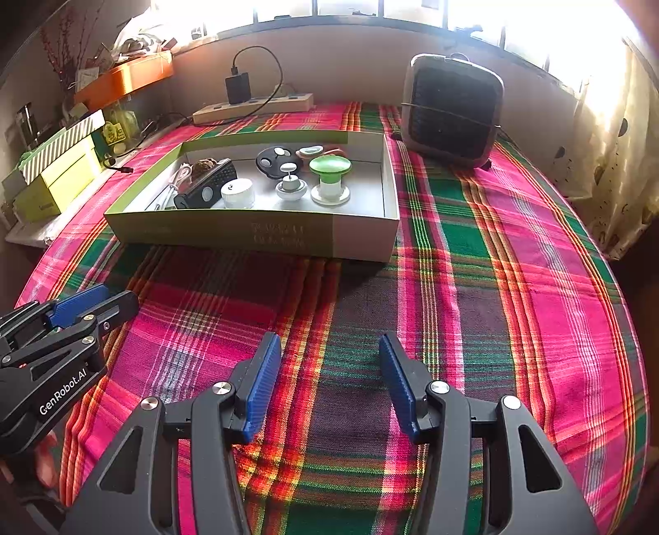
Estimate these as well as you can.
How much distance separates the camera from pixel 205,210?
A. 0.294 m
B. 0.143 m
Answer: B
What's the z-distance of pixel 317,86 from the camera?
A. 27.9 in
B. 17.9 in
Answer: B
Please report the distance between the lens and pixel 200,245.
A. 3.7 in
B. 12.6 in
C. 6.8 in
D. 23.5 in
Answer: C
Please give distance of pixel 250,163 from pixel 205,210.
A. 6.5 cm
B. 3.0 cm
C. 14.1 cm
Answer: C
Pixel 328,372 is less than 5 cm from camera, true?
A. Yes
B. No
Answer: B
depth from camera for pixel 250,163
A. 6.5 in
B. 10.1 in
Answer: B
